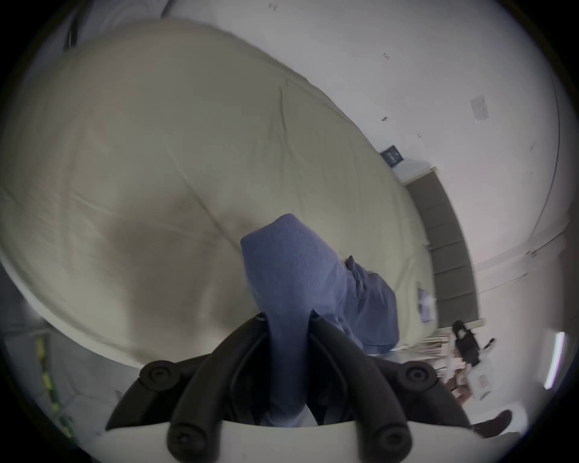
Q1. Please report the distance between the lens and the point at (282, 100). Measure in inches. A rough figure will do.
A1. 15

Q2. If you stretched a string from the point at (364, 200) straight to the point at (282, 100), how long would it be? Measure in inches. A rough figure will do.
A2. 15

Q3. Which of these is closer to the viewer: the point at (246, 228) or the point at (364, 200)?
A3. point at (246, 228)

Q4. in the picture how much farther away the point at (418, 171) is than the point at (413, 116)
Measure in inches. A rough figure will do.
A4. 14

